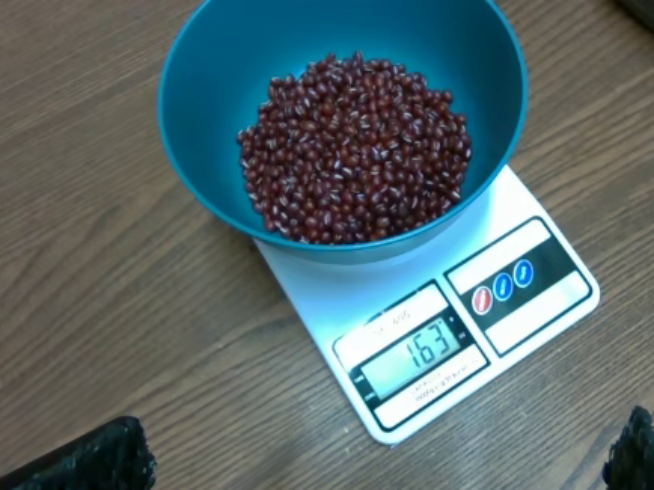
Say someone nudges the display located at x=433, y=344 straight toward the middle of the picture. Would it slide right or left?

left

If this photo were cut into a left photo and a right photo, which one, left or right, would the display mostly be missing from?

left

